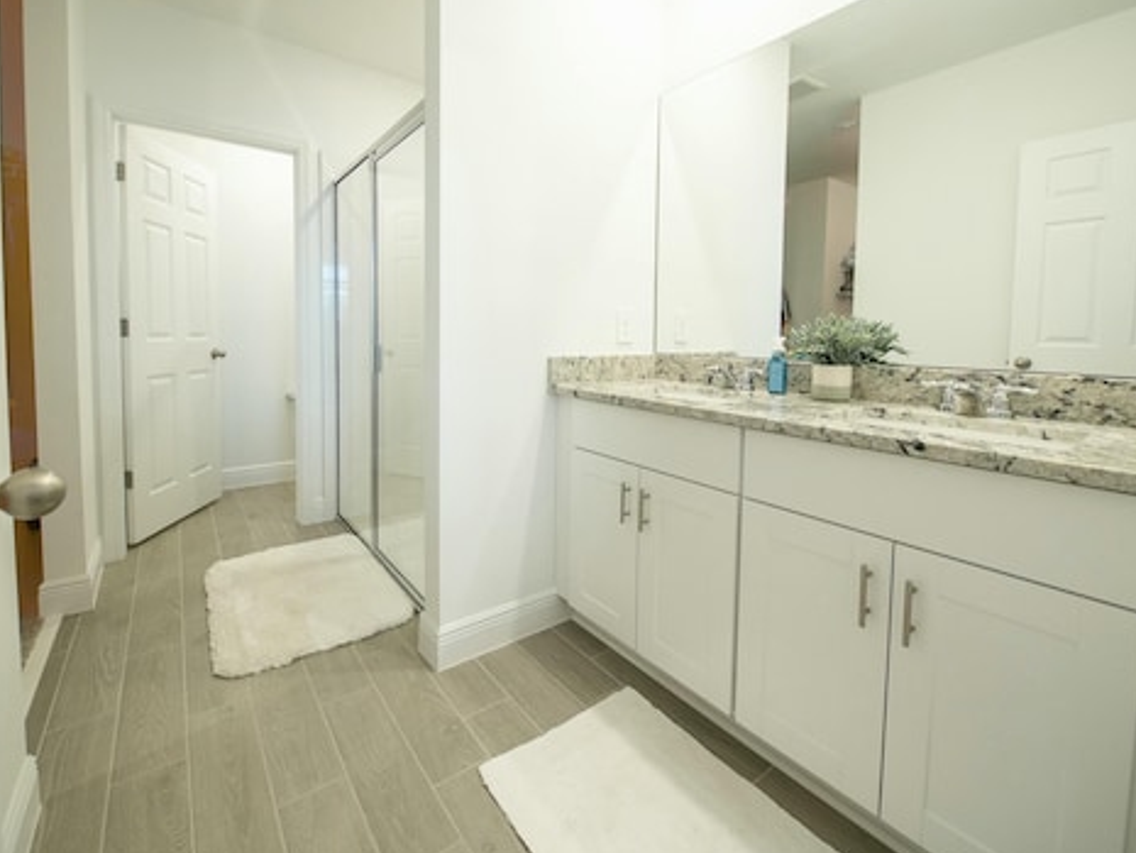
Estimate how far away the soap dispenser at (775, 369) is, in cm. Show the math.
Edge pixels: (779, 336), (779, 395)
True size ≈ 19.3 cm
Apparent size = 395 − 336 = 59 px
Focal length ≈ 510 px
Distance = focal length × true size / apparent size = 510 × 19.3 / 59 = 166.8 cm
